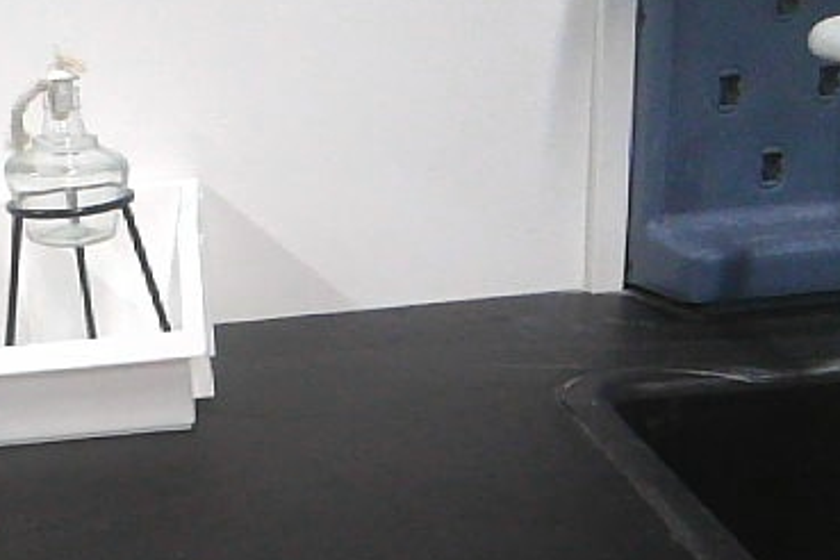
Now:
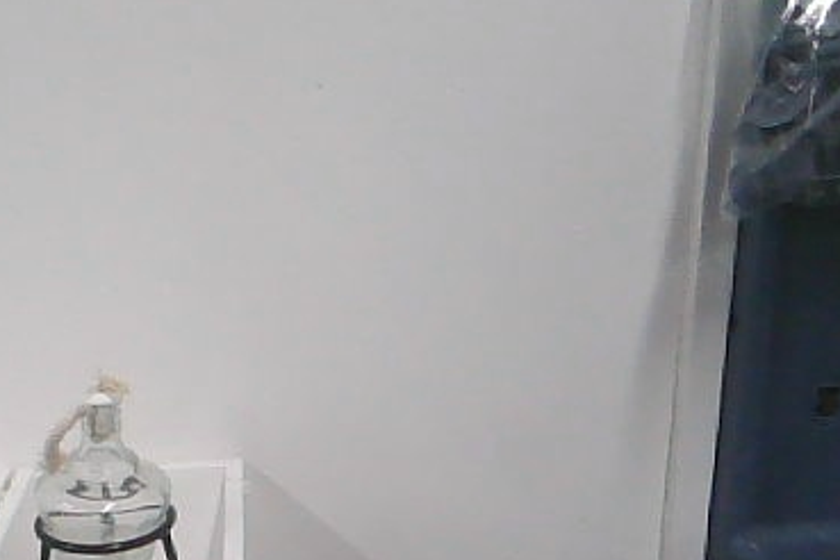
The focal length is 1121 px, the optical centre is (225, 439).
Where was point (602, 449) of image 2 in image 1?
[528, 156]
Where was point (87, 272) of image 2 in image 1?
out of view
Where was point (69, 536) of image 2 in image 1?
[37, 205]
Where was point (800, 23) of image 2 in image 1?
out of view
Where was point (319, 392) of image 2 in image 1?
[266, 109]
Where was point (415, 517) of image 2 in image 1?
[360, 232]
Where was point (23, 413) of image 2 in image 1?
out of view
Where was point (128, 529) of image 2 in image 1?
[91, 195]
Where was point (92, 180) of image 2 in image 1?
out of view
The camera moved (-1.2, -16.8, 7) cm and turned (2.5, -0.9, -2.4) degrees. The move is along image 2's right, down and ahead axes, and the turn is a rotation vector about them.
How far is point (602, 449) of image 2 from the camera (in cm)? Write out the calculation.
In image 1: (528, 156)
Lens distortion: small
Without the rotation = (528, 156) rotated by (-2.5, 0.9, 2.4) degrees = (554, 220)
Disparity in y = 220 - 449 = -229 px
Pixels from centre = 220 - 439 = -219 px
Depth = (focal length * move down - pixels from centre * move ahead) / disparity = (1121 * (-16.8) - (-219) * 7) / (-229) = (-18832.8 - (-1533)) / (-229) = -17299.8 / (-229) = 75.5 cm
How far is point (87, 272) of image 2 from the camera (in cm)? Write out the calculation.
In image 1: out of view, so can't triangulate
Estimated depth: about 71.1 cm
